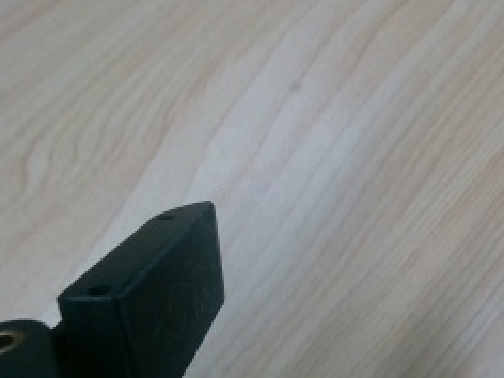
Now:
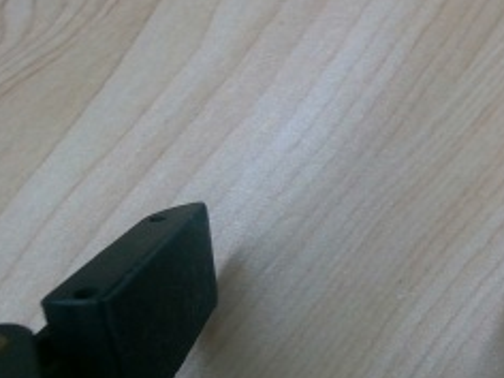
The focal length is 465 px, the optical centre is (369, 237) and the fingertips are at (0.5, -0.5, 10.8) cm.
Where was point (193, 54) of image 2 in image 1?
[187, 192]
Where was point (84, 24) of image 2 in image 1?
[92, 176]
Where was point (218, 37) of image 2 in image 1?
[207, 177]
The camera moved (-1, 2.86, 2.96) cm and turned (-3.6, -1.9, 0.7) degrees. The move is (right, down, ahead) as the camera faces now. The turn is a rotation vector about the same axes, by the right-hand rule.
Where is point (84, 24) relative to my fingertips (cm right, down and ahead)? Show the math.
In image 1: (92, 176)
Lens distortion: small
Corrected for the turn = (92, 176) rotated by (3.6, 1.9, -0.7) degrees = (109, 151)
Shift in y = 151 - 24 = 127 px
Pixels from centre = 151 - 237 = -86 px
Depth = (focal length · move down - pixels from centre · move ahead) / shift = (465 · 2.86 - (-86) · 2.96) / 127 = (1329.9 - (-254.56)) / 127 = 1584.46 / 127 = 12.5 cm
Right of the camera = (x - centre x) · depth / focal length = (84 - 369) · 12.5 / 465 = -7.7 cm
Down from the camera = (y - centre y) · depth / focal length = (24 - 237) · 12.5 / 465 = -5.7 cm
From the fingertips = (right, down, depth) - fingertips = (-7.7, -5.7, 12.5) - (0.5, -0.5, 10.8) = (-8.2, -5.2, 1.7) cm
Is that point where the fingertips would close? no
